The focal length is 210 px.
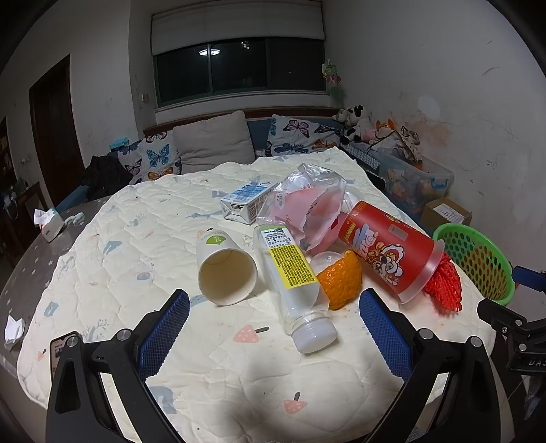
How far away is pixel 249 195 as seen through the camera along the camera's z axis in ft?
1.23

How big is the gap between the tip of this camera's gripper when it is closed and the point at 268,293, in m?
0.13

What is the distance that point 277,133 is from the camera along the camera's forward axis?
5.020 feet

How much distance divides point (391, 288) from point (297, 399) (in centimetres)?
18.0

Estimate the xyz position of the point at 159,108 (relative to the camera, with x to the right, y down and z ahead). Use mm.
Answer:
(-1314, -1447, 1887)

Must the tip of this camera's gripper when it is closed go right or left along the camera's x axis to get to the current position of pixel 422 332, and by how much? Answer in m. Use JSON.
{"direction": "right", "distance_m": 0.061}

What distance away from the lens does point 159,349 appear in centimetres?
6.9

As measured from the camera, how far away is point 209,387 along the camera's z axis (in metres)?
0.15

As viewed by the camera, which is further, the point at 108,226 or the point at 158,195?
the point at 158,195

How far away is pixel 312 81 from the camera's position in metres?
2.06

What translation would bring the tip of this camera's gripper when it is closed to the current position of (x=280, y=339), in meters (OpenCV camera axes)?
(0.009, 0.078, 0.068)

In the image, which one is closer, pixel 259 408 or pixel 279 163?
pixel 259 408

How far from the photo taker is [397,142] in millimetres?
1120

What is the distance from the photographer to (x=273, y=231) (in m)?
0.26

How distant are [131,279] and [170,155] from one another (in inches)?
58.98

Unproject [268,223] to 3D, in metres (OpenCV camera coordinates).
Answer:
(-0.006, -0.012, 0.307)

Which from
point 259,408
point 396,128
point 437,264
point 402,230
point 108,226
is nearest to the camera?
point 259,408

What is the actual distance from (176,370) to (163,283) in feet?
0.44

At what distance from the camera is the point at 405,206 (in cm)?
97.1

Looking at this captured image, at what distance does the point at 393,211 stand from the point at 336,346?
0.32 m

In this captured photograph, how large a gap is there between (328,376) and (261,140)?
1.70 meters

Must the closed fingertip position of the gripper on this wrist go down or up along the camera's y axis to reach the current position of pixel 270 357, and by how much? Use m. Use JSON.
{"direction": "down", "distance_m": 0.090}

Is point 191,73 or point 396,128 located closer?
point 396,128

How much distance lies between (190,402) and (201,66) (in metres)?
2.76

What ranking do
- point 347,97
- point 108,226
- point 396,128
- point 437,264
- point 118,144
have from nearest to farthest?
1. point 437,264
2. point 108,226
3. point 396,128
4. point 118,144
5. point 347,97

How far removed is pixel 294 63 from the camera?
6.274ft

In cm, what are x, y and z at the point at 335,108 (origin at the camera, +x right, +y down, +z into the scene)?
(68.2, -132.2, 190.1)
